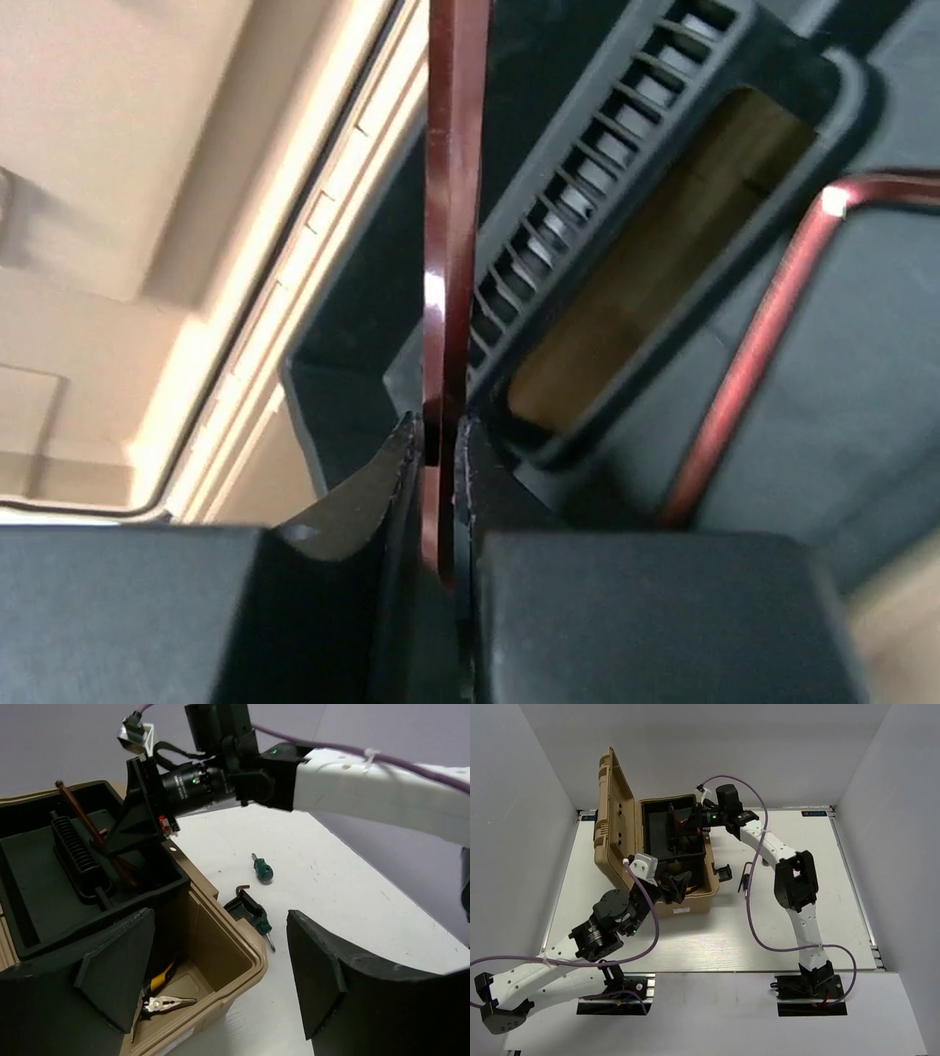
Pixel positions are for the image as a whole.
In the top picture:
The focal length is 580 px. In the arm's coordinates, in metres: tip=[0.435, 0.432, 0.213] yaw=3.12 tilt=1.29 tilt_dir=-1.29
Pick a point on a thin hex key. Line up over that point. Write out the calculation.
Thin hex key: pixel (449, 278)
Spot straight below the gripper: (549, 441)
Error right in the picture ≈ 0.032 m, after correcting for the viewing angle (in raw pixels, the point is left of the landing spot)
Error up in the picture ≈ 0.023 m
Picture right, in the arm's axes = (cos(yaw), sin(yaw)) = (cos(3.12), sin(3.12)) = (-1.000, 0.022)
Picture up, in the arm's axes = (-sin(yaw), cos(yaw)) = (-0.022, -1.000)
Move = error right × picture right + error up × picture up = 0.032 × (-1.000, 0.022) + 0.023 × (-0.022, -1.000) = (-0.033, -0.022) m
New position = tip + move = (0.435, 0.432) + (-0.033, -0.022) = (0.402, 0.410) m
Distance to move = √((-0.033)² + (-0.022)²) = 0.040 m
Already lined up (within 0.02 m)? 0.040 ≥ 0.02, so no
